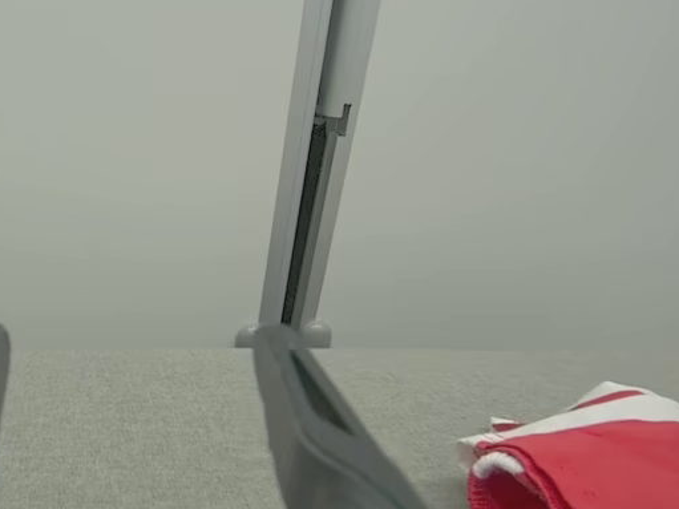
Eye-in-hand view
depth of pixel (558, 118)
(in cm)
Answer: Around 84.5 cm.
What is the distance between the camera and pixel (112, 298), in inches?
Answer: It's 28.5 in away.
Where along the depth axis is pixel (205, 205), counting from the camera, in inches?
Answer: The depth is 28.6 in.
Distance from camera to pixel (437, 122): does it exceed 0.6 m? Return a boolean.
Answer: true
